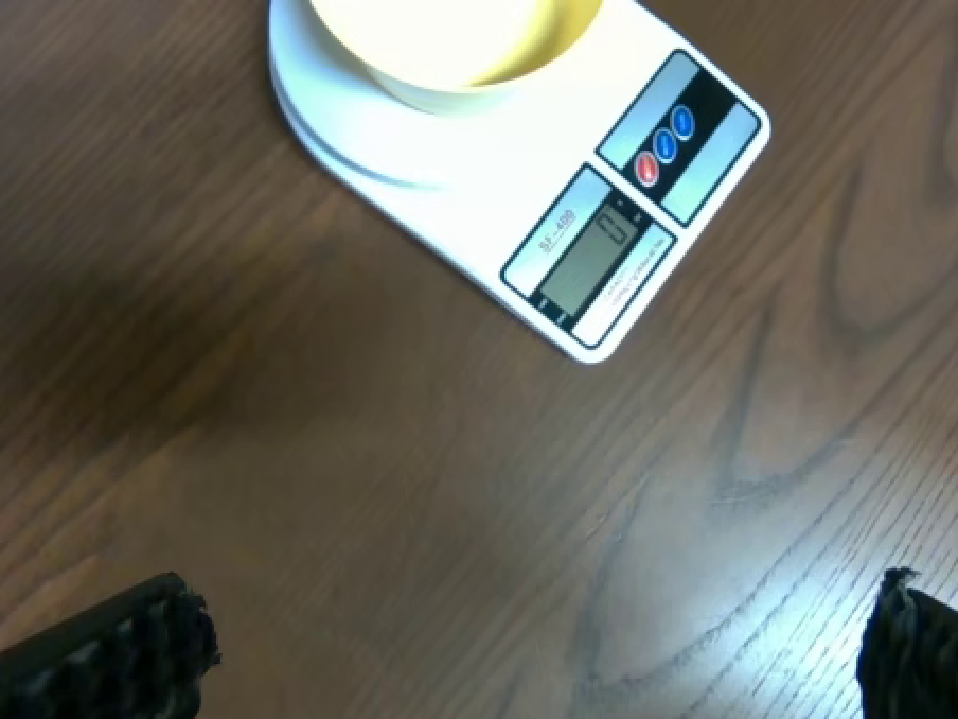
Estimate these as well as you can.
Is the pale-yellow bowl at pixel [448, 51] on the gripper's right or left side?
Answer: Left for the pale-yellow bowl at pixel [448, 51].
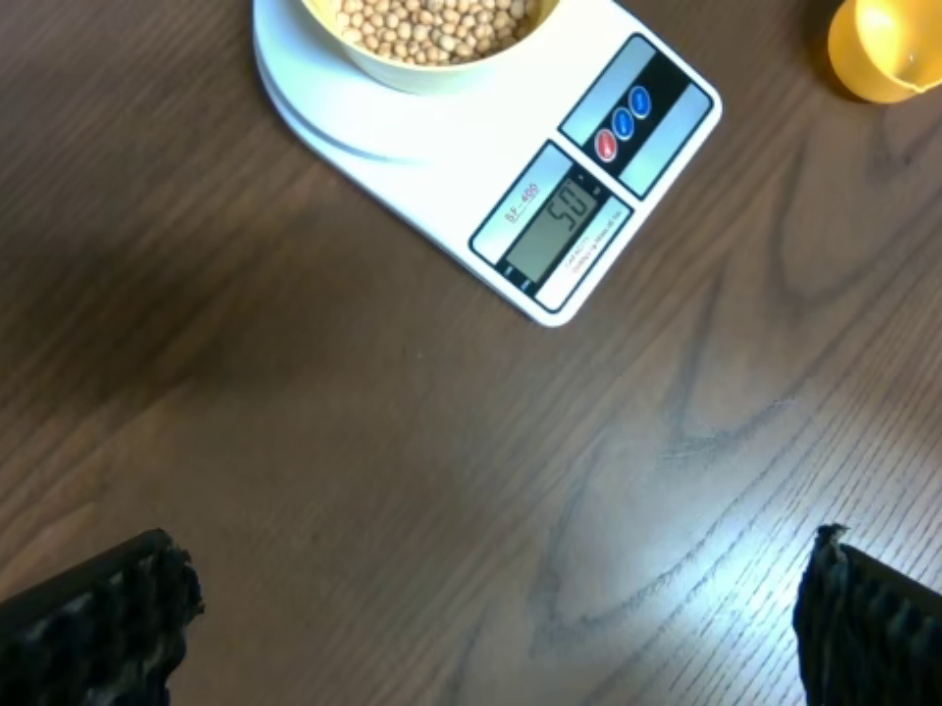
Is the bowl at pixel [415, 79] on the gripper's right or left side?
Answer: Left for the bowl at pixel [415, 79].
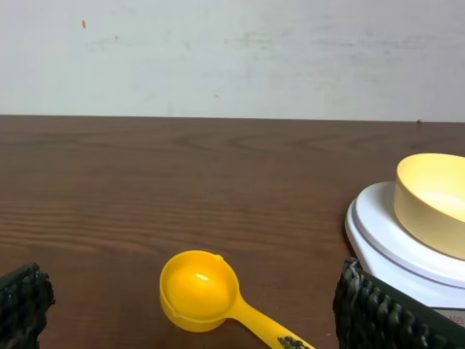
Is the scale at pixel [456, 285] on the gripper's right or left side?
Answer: Right for the scale at pixel [456, 285].
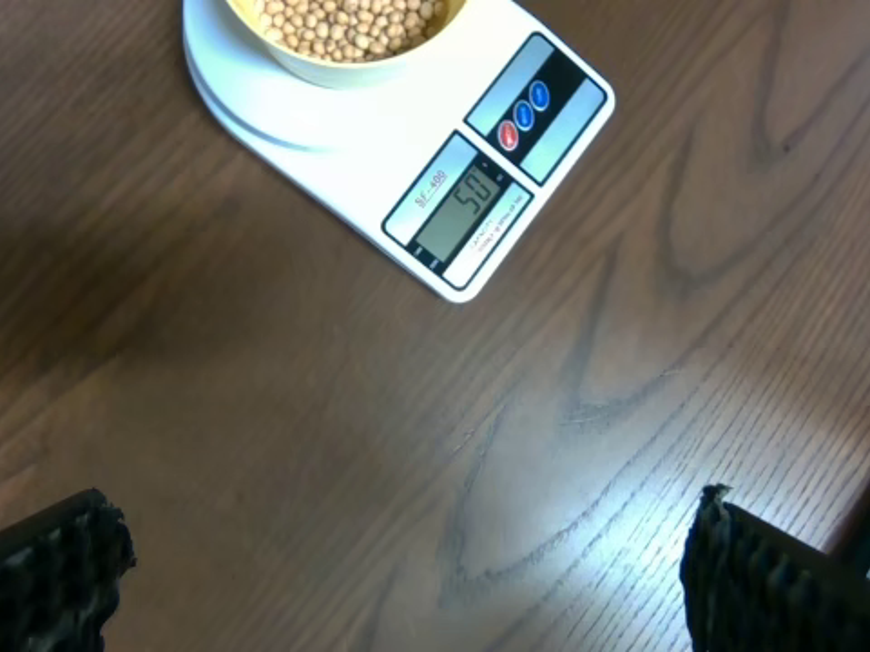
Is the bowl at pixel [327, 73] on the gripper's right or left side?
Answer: Left for the bowl at pixel [327, 73].
